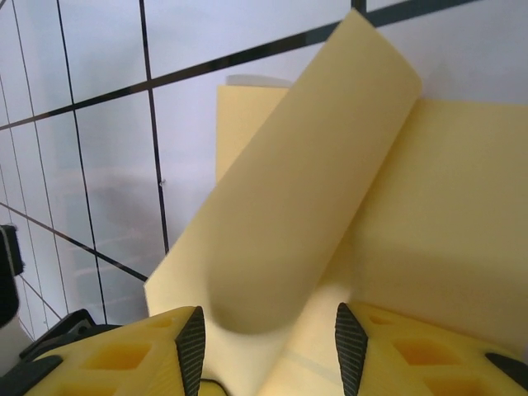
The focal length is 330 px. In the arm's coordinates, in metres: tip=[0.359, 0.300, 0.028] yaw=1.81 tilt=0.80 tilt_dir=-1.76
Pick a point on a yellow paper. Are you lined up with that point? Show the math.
Yellow paper: pixel (250, 259)
Spot straight below the gripper: (272, 320)
Offset right in the picture ≈ -0.003 m
Offset up in the picture ≈ 0.019 m
Picture right, in the arm's axes = (cos(yaw), sin(yaw)) = (cos(1.81), sin(1.81)) = (-0.237, 0.972)
Picture up, in the arm's axes = (-sin(yaw), cos(yaw)) = (-0.972, -0.237)
Move = offset right * picture right + offset up * picture up = -0.003 * (-0.237, 0.972) + 0.019 * (-0.972, -0.237) = (-0.018, -0.007) m
Target = tip + move = (0.359, 0.300) + (-0.018, -0.007) = (0.341, 0.293) m
Distance to move = sqrt((-0.018)^2 + (-0.007)^2) = 0.019 m
Lined up (within 0.02 m)? 0.019 < 0.02, so yes
